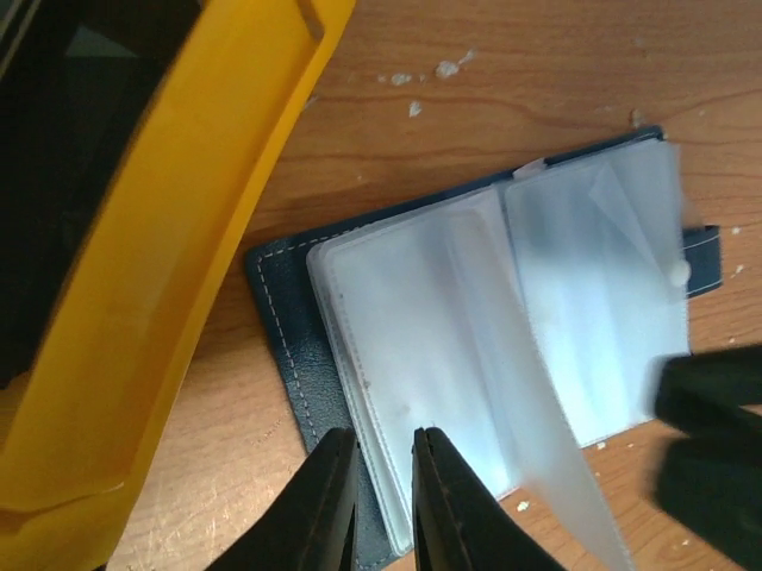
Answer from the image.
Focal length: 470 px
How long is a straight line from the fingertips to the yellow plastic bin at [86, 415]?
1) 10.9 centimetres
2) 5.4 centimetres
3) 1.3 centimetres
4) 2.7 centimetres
2
